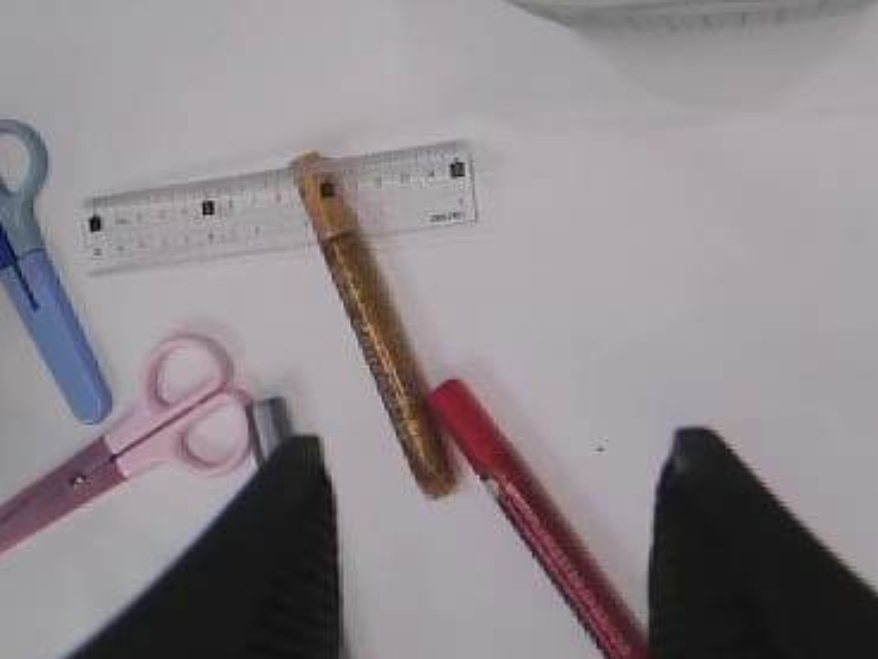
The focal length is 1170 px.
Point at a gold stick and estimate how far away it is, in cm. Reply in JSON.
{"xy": [363, 294], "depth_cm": 41.1}
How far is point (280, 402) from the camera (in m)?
0.42
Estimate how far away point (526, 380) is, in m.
0.41
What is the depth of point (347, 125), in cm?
42.8
